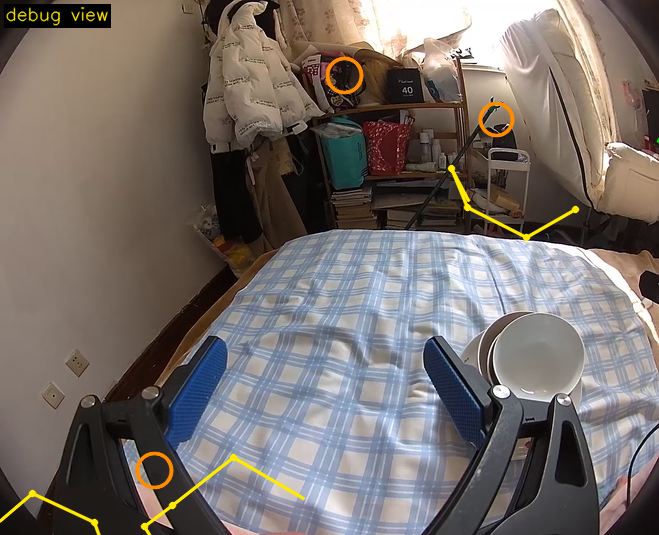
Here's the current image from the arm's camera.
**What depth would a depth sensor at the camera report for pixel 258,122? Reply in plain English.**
I'd say 71.8 cm.

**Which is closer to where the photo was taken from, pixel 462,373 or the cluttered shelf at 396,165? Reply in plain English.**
Pixel 462,373 is closer to the camera.

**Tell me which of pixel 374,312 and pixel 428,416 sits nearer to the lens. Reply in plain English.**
Pixel 428,416 is closer to the camera.

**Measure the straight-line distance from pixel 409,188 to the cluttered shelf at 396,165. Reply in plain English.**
Straight line: 15.6 cm.

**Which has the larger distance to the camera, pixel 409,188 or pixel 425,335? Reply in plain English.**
Pixel 409,188.

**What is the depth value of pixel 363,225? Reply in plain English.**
It's 123.6 cm away.

